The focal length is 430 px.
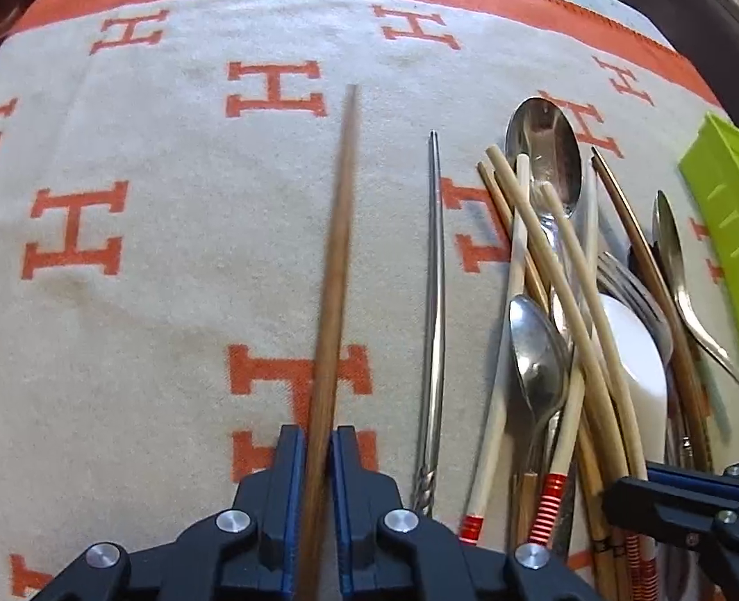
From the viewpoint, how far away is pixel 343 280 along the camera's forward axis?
149 mm

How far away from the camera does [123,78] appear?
0.173m

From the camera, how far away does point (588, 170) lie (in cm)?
18.3

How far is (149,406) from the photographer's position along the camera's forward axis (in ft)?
0.396

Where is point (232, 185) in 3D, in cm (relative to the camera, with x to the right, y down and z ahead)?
(-5.3, -4.6, 15.7)

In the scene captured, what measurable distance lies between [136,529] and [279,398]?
0.211ft

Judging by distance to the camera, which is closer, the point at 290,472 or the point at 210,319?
the point at 290,472

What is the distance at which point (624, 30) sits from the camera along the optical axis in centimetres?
31.3

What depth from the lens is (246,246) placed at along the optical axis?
14.8 centimetres

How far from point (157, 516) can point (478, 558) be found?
0.096 metres

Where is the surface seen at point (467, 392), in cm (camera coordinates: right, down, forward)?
(3.4, 3.1, 14.2)

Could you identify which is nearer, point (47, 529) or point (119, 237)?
point (47, 529)

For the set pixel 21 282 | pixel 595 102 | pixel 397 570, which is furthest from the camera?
pixel 595 102

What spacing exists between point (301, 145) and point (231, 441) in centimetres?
12.0

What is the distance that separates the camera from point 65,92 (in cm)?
16.5

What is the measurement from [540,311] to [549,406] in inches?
1.35

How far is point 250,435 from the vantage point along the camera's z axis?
124 millimetres

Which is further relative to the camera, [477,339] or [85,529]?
[477,339]

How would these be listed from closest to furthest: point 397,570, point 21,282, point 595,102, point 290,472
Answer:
point 397,570
point 290,472
point 21,282
point 595,102

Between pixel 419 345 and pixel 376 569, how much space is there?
85mm

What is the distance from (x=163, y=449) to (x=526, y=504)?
0.396 feet

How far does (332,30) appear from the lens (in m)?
0.208

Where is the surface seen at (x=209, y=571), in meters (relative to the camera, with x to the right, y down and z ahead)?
(-0.027, 0.047, 0.060)
